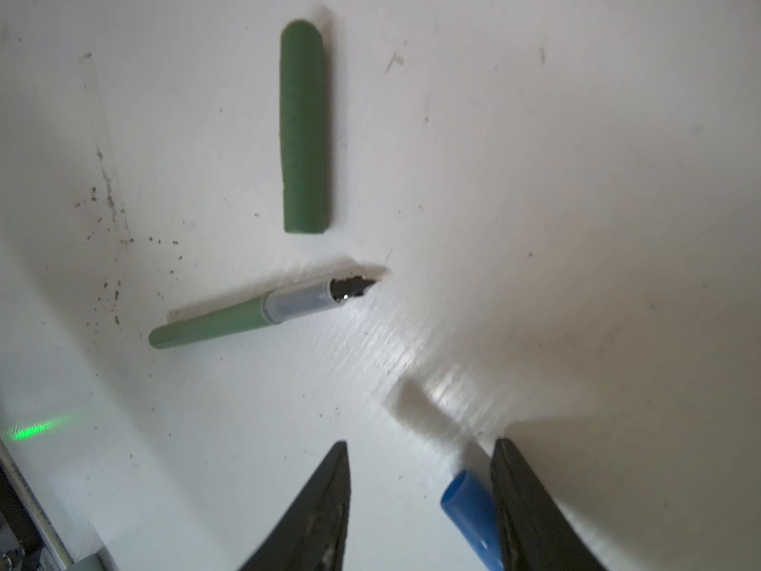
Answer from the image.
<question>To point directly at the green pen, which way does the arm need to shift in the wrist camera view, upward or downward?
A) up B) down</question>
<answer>A)</answer>
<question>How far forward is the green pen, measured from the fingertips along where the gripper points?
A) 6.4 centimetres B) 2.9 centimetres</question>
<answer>B)</answer>
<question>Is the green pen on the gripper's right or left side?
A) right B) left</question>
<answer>B)</answer>
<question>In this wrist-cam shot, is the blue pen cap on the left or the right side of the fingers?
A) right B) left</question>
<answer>A)</answer>
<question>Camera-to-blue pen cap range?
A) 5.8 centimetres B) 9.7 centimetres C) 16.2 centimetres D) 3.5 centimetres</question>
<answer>B)</answer>
